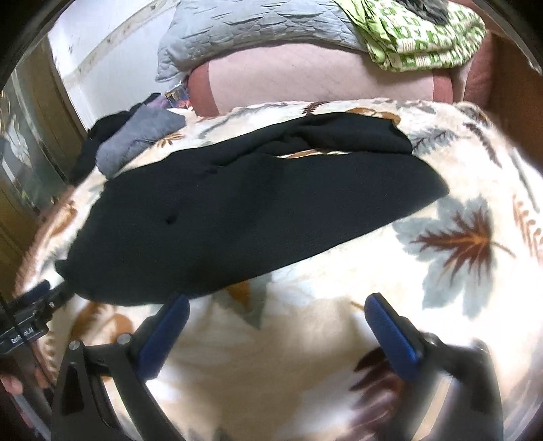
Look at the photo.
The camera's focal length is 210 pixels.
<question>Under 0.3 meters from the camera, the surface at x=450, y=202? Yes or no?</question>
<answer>yes</answer>
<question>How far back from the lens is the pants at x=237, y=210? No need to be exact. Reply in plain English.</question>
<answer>In this image, the depth of the pants at x=237, y=210 is roughly 0.20 meters.</answer>
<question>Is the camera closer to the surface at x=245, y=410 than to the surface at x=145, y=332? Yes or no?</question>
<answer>no</answer>
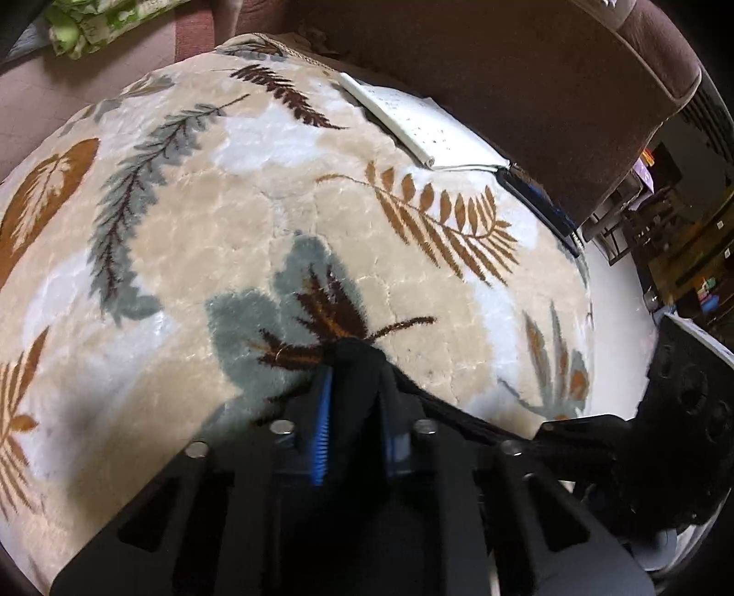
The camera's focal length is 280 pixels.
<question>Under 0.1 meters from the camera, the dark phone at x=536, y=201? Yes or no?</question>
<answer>no</answer>
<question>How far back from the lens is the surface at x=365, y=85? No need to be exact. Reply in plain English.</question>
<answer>In this image, the depth of the surface at x=365, y=85 is roughly 0.32 meters.</answer>
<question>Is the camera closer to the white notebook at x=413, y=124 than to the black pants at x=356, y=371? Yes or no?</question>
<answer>no</answer>
